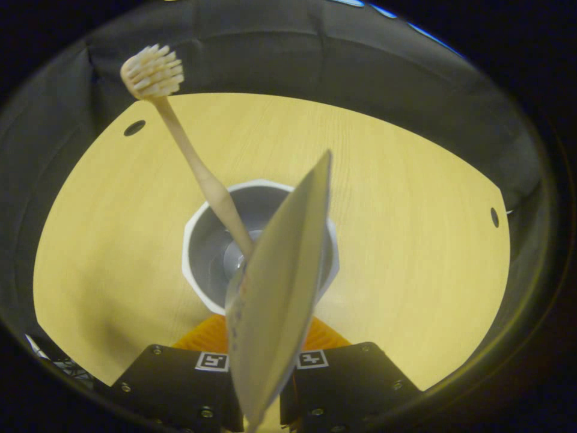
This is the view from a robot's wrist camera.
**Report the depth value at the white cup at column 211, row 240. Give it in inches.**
Roughly 4.7 inches

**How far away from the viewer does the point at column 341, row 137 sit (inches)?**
Roughly 10.9 inches

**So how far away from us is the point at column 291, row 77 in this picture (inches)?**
Roughly 13.5 inches

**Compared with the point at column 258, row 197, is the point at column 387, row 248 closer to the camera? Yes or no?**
No

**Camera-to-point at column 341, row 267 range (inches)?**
Roughly 7.7 inches

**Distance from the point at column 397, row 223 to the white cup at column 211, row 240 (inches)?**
Roughly 8.7 inches

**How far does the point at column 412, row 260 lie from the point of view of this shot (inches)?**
Roughly 8.1 inches

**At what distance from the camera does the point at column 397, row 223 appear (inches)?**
Roughly 8.8 inches

